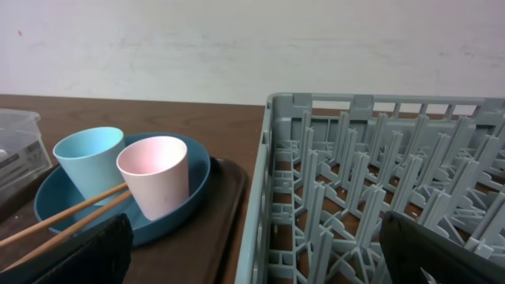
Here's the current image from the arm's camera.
- Pushed sideways the long way to the frame's border, which border does the light blue bowl at pixel 58,196 hit, right or left?
- Right
- Of the two sideways gaps around the light blue cup at pixel 91,160, is the gap to the left border the larger one?
- No
